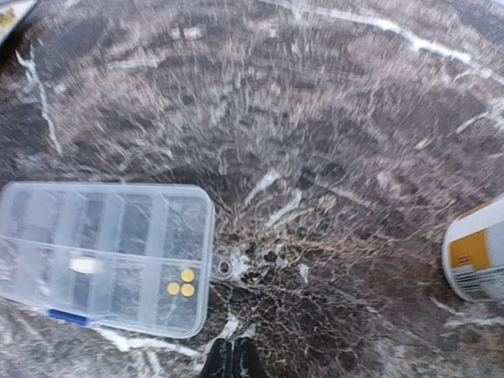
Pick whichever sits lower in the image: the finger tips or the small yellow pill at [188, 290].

The finger tips

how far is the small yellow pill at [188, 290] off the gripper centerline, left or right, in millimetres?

Left: 20 millimetres

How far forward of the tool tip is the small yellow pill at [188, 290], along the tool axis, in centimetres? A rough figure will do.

4 centimetres

